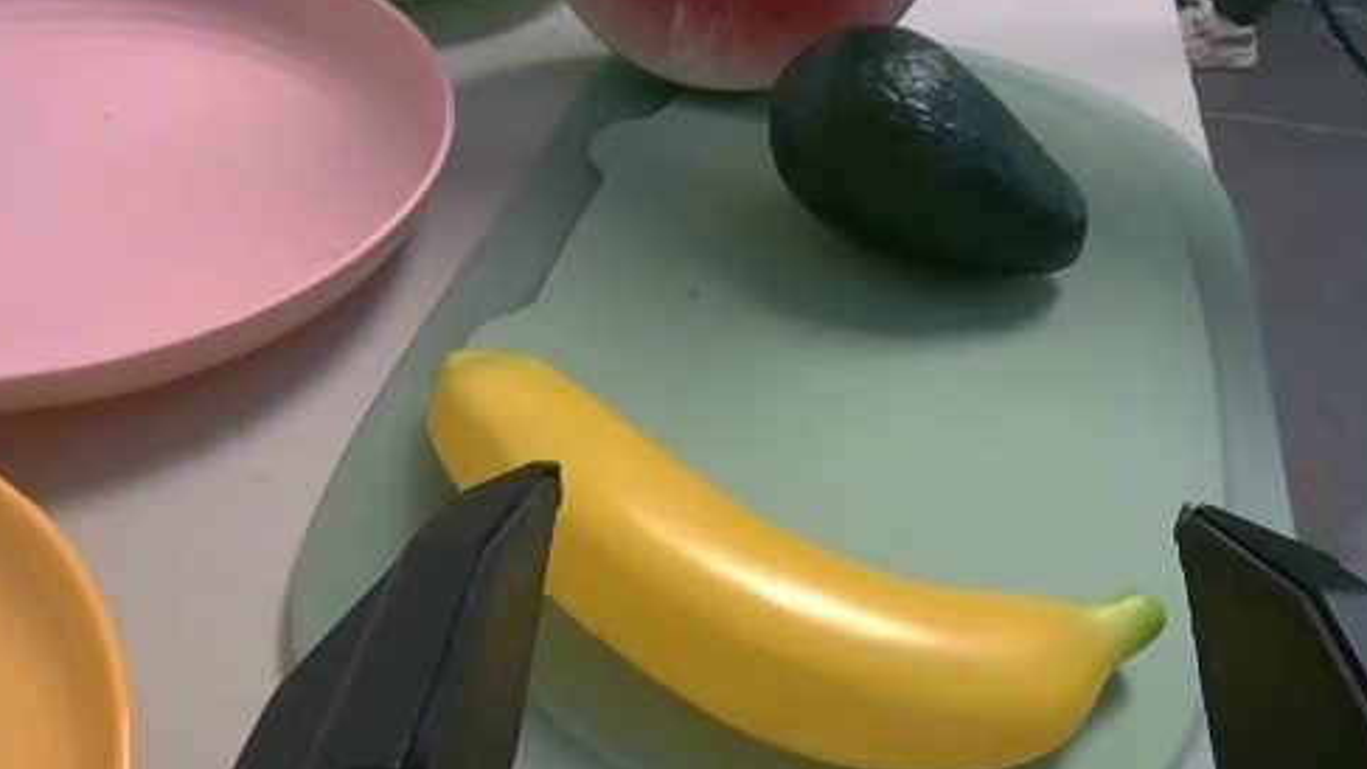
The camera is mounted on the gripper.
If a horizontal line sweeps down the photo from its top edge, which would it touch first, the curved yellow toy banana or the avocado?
the avocado
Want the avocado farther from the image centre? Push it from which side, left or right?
left
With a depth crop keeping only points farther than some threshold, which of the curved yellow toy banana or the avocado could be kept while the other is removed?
the avocado
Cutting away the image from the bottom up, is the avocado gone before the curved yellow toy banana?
no
